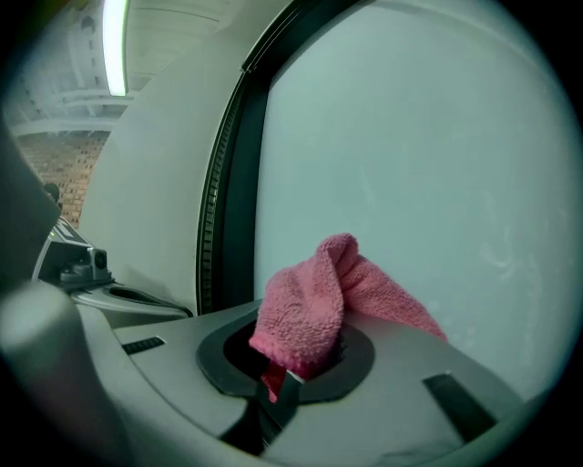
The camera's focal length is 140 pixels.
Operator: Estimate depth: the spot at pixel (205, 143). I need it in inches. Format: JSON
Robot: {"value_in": 11.0}
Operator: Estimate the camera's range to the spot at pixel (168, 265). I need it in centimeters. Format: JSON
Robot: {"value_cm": 21.8}
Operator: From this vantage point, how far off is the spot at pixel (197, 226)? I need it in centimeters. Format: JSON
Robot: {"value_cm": 25.8}
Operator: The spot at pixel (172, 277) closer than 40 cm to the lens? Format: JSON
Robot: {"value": true}
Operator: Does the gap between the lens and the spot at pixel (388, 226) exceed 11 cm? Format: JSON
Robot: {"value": false}
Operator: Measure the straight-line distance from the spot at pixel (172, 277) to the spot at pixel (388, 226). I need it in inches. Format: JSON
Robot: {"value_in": 13.6}
